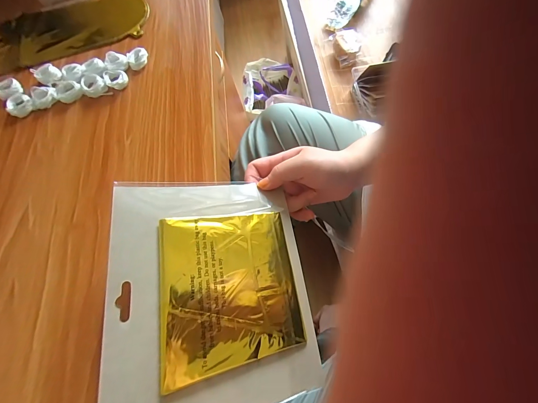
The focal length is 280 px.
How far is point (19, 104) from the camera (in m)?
0.348
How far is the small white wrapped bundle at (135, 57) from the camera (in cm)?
38.4
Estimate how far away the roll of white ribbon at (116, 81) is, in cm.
36.7
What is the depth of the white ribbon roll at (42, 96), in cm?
35.6
